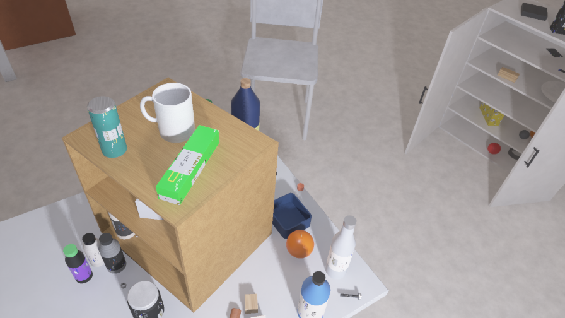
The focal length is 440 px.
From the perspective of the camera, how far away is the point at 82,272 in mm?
1107

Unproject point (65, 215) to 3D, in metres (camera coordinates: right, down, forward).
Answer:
(-0.637, 0.166, 1.281)

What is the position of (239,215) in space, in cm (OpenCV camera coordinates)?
(-10.1, 13.4, 103.8)

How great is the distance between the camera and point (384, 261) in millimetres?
2199

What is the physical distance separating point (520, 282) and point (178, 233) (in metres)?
1.967

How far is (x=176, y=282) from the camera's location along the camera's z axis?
114.7cm

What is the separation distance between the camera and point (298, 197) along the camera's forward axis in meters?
1.381

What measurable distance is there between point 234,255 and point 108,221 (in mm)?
390

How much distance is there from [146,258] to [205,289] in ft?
0.699

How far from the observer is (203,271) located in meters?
1.026

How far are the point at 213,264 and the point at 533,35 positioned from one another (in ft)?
7.783

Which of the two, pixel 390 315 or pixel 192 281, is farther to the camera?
pixel 390 315

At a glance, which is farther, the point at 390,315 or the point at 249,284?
the point at 390,315

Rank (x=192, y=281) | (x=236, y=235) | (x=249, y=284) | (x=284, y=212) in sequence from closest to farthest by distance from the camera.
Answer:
(x=192, y=281), (x=236, y=235), (x=249, y=284), (x=284, y=212)

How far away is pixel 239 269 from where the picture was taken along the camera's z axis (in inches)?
47.02

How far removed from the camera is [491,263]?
2230 mm

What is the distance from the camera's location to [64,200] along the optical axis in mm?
1317

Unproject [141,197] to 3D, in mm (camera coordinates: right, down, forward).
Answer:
(-284, 78, 877)

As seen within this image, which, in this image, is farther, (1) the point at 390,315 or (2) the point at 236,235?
(1) the point at 390,315

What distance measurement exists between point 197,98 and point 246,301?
0.530 meters

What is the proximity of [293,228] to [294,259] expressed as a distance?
85mm

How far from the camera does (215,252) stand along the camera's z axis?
102.9cm

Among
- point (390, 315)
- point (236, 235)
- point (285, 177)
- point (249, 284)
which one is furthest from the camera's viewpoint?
point (390, 315)
